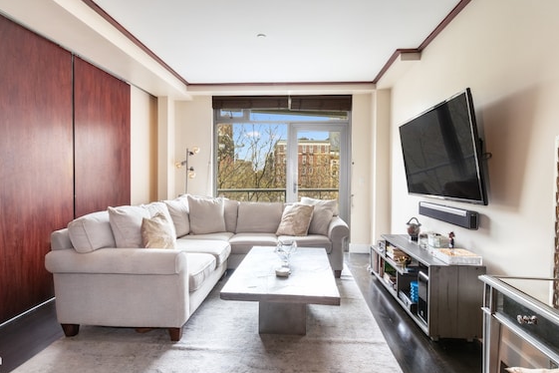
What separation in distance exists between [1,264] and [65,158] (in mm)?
1064

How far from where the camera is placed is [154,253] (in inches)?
84.3

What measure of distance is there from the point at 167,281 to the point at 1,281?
140 cm

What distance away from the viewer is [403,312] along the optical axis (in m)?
2.63

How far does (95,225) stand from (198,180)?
2.68 meters

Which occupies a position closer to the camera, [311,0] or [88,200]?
[311,0]

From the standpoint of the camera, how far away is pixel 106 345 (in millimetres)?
2111

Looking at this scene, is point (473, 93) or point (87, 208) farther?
point (87, 208)

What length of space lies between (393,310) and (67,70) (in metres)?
3.84

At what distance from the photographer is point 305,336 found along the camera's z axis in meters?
2.20

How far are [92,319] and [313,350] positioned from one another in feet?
5.20

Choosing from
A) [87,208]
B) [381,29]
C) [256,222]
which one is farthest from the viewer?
[256,222]

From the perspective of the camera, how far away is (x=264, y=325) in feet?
7.35

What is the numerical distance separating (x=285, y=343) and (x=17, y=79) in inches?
116

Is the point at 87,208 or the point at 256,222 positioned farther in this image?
the point at 256,222

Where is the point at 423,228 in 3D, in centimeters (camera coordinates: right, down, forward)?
(151, 44, 310)

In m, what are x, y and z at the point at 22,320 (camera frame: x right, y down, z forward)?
(-2.09, 1.09, 2.50)

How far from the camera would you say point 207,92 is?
15.0 ft

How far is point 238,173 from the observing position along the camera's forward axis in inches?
197

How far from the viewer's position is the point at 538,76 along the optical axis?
1.61 metres

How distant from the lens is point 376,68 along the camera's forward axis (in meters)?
3.79

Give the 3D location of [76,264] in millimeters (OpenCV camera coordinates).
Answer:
(-1429, 549, 2140)

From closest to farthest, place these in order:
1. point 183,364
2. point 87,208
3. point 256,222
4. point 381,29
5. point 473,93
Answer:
1. point 183,364
2. point 473,93
3. point 381,29
4. point 87,208
5. point 256,222
